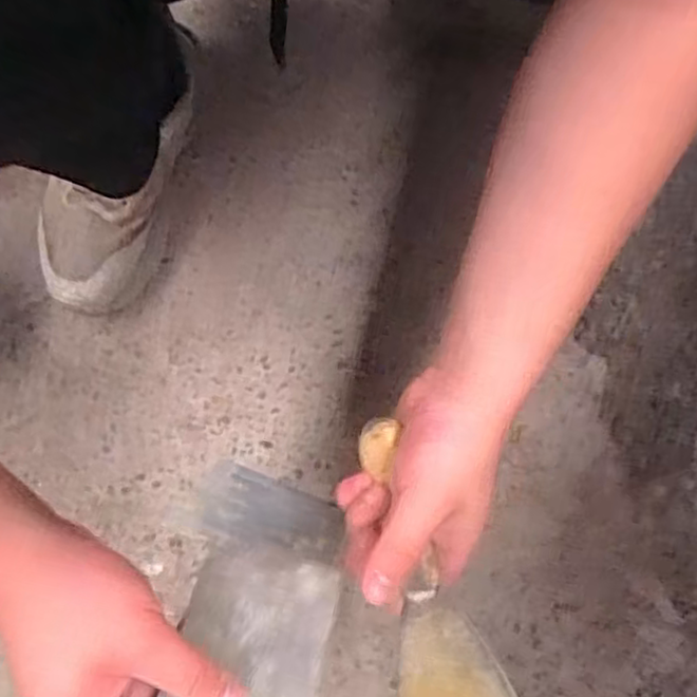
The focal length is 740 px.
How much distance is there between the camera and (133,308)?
684 mm

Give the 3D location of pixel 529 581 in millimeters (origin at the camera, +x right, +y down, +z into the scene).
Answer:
(153, 197, 605)

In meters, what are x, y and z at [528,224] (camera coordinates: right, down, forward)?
(0.094, -0.063, 0.397)

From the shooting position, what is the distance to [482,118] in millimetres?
736

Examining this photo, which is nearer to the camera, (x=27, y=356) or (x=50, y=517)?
(x=50, y=517)

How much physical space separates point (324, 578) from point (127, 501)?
0.998 ft

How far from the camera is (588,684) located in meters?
0.576

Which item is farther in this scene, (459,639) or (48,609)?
(459,639)

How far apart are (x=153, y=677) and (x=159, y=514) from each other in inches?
13.05

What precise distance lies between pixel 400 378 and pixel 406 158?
0.222 meters

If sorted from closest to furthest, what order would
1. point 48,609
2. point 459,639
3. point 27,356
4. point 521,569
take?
point 48,609 → point 459,639 → point 521,569 → point 27,356

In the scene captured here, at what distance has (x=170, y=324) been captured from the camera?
0.680m

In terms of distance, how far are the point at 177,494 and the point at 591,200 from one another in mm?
418

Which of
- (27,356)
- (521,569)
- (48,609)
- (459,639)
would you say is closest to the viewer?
(48,609)

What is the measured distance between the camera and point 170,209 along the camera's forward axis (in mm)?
706

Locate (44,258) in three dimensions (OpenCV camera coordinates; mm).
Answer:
(-266, -77, 656)

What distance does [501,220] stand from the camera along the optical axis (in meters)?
0.405

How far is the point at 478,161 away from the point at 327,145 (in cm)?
14.5

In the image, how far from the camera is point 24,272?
695mm

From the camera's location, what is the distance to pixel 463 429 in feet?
1.232

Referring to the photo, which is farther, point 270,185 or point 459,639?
point 270,185

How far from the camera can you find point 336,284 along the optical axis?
697 millimetres

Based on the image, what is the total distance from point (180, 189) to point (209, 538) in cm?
32.7
